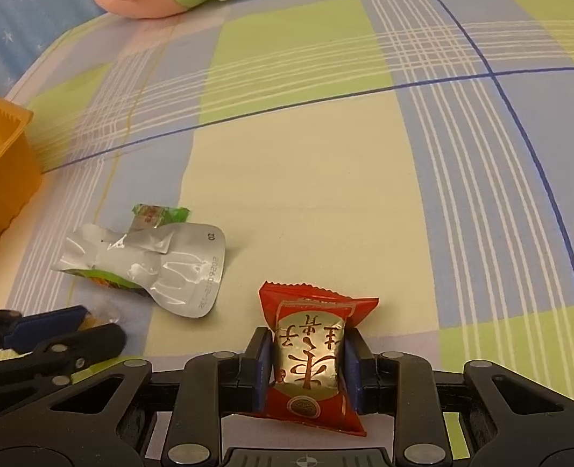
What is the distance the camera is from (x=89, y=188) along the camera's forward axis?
0.294 metres

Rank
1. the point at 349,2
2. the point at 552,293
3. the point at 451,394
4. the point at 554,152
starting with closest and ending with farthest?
the point at 451,394 < the point at 552,293 < the point at 554,152 < the point at 349,2

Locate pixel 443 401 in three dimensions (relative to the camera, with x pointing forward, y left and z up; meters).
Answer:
(0.083, -0.036, -0.039)

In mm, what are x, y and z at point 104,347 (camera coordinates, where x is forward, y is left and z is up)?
(182, 92, -56)

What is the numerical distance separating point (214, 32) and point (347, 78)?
19.2cm

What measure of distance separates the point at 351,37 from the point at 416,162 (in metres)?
0.158

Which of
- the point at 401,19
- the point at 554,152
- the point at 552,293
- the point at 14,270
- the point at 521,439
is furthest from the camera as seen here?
the point at 401,19

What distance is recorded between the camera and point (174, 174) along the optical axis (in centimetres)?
27.1

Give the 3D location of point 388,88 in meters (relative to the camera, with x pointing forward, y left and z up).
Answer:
(0.262, -0.069, 0.101)

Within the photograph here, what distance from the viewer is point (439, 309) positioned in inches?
6.65

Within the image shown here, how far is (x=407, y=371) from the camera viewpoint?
0.085 meters

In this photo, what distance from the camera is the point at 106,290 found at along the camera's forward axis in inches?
9.04

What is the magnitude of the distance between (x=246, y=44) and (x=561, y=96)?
275mm

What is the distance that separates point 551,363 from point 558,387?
0.011 metres

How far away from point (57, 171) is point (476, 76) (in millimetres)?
359

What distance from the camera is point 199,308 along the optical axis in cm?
20.1

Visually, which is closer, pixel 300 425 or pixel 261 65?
pixel 300 425

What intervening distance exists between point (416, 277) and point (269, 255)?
0.076m

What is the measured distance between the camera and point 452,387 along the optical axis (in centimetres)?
8.3

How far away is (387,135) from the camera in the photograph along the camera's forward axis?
237 mm

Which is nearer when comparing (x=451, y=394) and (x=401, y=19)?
(x=451, y=394)

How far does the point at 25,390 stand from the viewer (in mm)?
116

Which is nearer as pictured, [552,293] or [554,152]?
[552,293]
